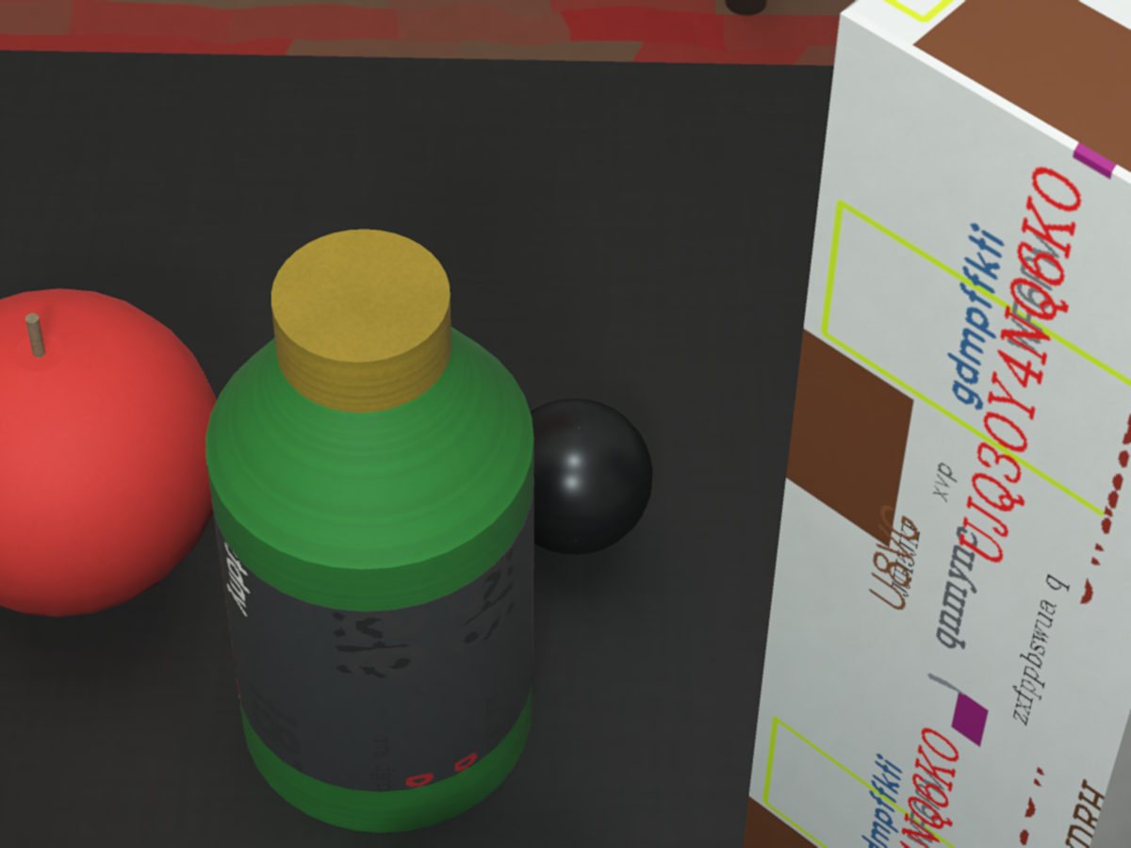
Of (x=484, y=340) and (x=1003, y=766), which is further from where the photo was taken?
(x=484, y=340)

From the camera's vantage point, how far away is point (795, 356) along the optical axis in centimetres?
63.2

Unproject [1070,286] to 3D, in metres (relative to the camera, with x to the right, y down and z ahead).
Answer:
(0.068, -0.018, 0.381)

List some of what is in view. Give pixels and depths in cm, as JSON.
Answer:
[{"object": "bottle", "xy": [376, 542], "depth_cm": 48.4}]

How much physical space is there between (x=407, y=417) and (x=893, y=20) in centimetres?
13.4

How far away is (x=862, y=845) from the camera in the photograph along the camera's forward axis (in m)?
0.51

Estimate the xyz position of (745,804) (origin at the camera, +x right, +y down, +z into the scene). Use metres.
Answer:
(0.035, 0.075, 0.558)

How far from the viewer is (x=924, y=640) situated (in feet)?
1.50

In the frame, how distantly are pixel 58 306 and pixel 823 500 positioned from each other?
0.589 ft

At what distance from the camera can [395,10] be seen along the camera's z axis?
1877 millimetres

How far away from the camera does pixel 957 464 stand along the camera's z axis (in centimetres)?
42.3

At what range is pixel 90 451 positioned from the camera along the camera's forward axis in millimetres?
542

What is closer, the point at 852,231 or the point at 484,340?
the point at 852,231

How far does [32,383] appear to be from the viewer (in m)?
0.54

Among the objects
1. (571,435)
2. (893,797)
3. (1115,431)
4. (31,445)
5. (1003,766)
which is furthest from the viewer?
(571,435)

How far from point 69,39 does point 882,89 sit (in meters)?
1.53

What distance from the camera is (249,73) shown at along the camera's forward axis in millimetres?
687

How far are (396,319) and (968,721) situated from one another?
115mm
